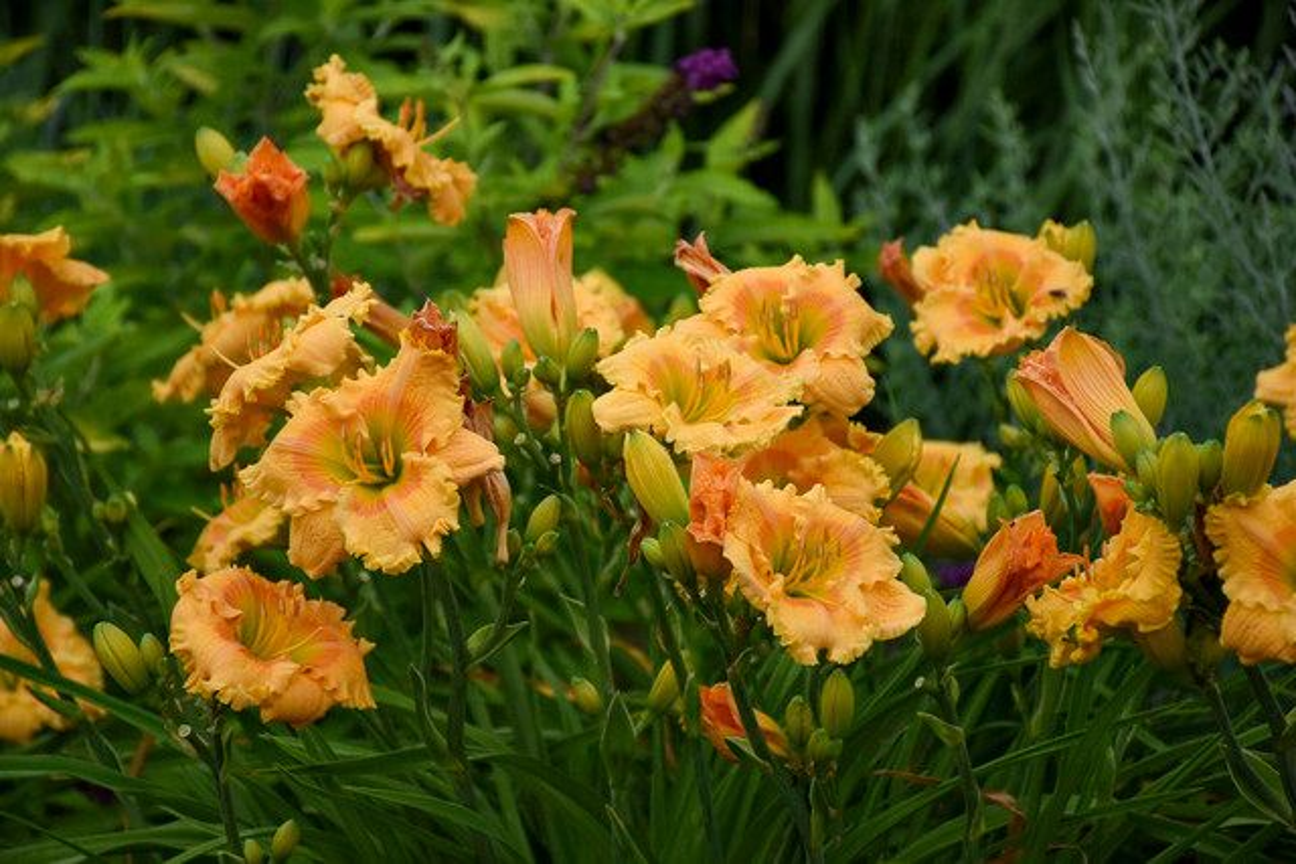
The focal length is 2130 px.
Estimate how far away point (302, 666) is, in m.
1.19
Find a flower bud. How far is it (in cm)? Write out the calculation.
Pixel: (1177, 478)
Endpoints: (1175, 531), (1179, 434)
Size in the image = √((1179 − 1175)² + (531 − 434)²) = 97 px
Actual size ≈ 4.9 cm
Distance from the camera = focal length × actual size / size in the image = 2130 × 4.9 / 97 = 107.6 cm
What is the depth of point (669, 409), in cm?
116.2
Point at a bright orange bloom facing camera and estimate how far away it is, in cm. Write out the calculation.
Pixel: (375, 464)
Endpoints: (288, 547), (458, 381)
Size in the image = √((458 − 288)² + (547 − 381)²) = 238 px
Actual size ≈ 12.7 cm
Distance from the camera = focal length × actual size / size in the image = 2130 × 12.7 / 238 = 113.7 cm
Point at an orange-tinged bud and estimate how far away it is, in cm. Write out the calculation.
Pixel: (1250, 450)
Endpoints: (1234, 494), (1262, 403)
Size in the image = √((1262 − 1234)² + (494 − 403)²) = 95 px
Actual size ≈ 4.8 cm
Distance from the camera = focal length × actual size / size in the image = 2130 × 4.8 / 95 = 107.6 cm
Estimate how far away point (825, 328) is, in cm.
126.5
